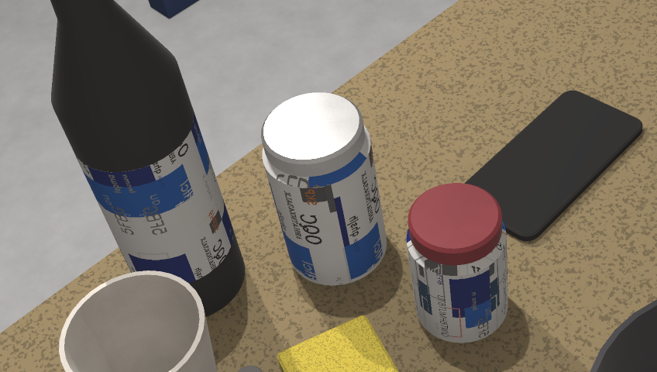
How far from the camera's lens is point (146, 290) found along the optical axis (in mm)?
569

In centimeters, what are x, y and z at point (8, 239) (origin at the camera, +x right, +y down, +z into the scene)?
(-56.7, 9.4, 172.0)

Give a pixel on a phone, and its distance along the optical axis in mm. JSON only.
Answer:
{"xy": [555, 161], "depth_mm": 714}

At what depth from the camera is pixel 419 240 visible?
0.570 m

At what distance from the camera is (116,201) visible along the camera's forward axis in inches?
23.11

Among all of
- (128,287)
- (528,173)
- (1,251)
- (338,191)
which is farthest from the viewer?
(1,251)

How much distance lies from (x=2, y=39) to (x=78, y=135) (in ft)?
5.638

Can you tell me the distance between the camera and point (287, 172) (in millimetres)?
597

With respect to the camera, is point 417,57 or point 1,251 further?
point 1,251

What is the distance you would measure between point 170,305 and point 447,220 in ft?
0.561

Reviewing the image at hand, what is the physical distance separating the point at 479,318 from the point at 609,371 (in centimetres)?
10.3

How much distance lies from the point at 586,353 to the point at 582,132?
0.624 feet

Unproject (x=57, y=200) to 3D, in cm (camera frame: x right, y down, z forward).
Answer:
(-49.3, 2.6, 176.9)

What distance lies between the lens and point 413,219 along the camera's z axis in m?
0.580

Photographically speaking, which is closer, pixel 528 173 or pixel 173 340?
pixel 173 340

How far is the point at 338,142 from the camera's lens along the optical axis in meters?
0.592

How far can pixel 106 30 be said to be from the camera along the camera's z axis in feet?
1.712

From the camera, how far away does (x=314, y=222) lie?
62.1 centimetres
